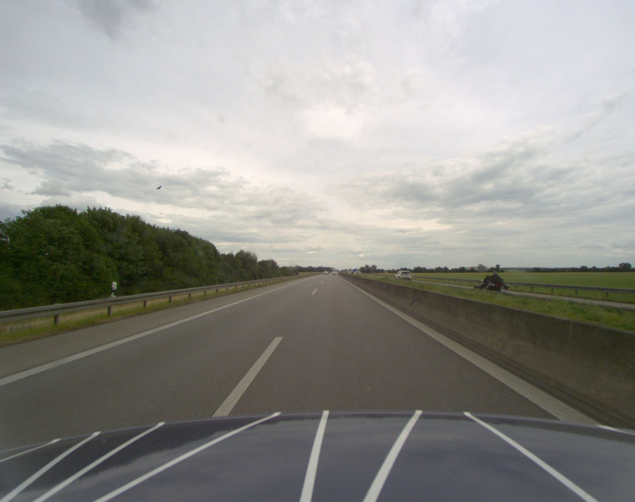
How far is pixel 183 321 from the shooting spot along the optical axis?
9.81m

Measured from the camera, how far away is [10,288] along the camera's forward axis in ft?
87.1

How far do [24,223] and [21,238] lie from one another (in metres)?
1.76

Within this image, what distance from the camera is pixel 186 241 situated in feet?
213

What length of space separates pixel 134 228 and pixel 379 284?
49079 millimetres

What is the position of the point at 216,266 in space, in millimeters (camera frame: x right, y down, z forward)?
(-27113, 4433, 75475)

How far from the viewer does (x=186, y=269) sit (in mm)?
58165

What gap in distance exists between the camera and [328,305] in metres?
12.8

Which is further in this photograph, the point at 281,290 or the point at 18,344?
the point at 281,290

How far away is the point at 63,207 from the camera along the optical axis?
126ft

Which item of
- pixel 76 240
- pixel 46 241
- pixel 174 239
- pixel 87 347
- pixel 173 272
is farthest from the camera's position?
pixel 174 239

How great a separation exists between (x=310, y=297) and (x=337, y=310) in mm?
5640

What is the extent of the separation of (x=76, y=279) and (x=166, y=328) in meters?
33.6

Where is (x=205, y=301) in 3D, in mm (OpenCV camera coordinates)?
(-6659, 3071, 16435)

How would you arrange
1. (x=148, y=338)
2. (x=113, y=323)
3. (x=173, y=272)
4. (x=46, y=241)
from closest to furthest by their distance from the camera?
(x=148, y=338) → (x=113, y=323) → (x=46, y=241) → (x=173, y=272)

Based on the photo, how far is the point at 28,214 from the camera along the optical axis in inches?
1291

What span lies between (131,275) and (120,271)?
115 inches

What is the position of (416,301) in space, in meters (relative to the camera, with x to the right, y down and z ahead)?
(3.40, 1.76, 9.12)

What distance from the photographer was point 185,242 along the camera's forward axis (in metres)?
65.2

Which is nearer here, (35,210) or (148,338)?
(148,338)

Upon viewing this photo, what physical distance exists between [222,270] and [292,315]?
69.0 meters

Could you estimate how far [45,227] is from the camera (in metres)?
32.6

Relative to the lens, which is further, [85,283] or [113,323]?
[85,283]
